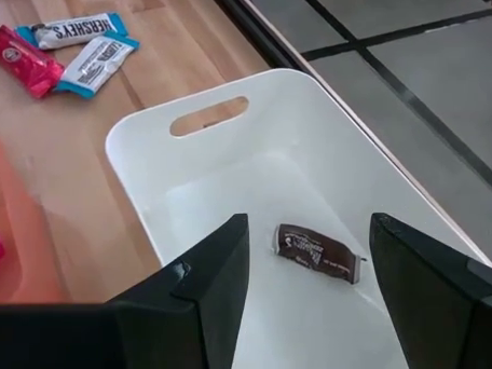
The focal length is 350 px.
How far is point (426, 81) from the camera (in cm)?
182.0
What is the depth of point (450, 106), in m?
1.738
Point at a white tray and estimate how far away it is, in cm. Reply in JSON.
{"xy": [158, 132], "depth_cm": 21.5}
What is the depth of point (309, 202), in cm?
27.2
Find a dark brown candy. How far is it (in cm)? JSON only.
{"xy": [316, 249], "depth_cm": 23.0}
